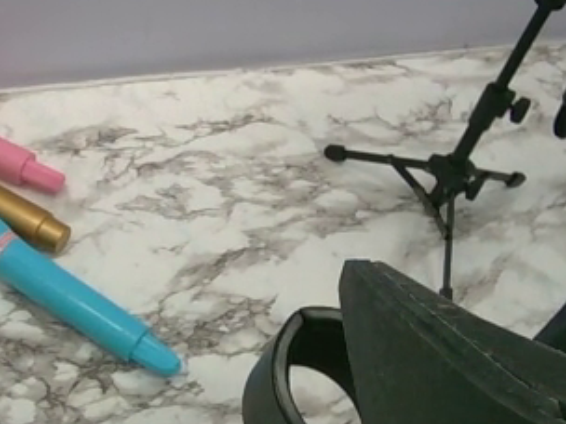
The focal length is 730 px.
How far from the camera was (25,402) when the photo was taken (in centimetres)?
51.8

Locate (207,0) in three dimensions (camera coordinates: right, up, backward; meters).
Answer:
(-0.077, 0.214, -0.730)

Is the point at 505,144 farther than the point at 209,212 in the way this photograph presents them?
Yes

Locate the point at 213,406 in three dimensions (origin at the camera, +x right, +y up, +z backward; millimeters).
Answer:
(-53, -146, -550)

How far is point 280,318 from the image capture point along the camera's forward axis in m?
0.613

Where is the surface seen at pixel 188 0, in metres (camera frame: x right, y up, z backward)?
(-0.095, 0.212, -0.722)

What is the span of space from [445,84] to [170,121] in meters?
0.325

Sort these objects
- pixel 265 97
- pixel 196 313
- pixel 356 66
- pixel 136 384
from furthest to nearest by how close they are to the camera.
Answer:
pixel 356 66 → pixel 265 97 → pixel 196 313 → pixel 136 384

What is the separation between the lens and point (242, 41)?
0.787 m

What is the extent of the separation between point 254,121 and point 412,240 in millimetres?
199

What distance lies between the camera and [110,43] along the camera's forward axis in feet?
2.380

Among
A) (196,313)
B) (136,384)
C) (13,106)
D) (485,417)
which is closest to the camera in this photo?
(485,417)

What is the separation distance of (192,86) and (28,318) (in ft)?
1.062

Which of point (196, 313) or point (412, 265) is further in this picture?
point (412, 265)

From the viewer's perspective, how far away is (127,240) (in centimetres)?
62.8

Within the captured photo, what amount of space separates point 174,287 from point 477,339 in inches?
20.45

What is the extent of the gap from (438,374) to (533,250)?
0.649m

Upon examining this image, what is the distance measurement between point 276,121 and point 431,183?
0.165 metres

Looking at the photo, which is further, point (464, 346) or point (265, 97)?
point (265, 97)

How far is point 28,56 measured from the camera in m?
0.701

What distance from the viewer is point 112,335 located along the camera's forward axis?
0.540m

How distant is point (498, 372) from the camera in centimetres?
9.3

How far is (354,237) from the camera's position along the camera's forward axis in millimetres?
685
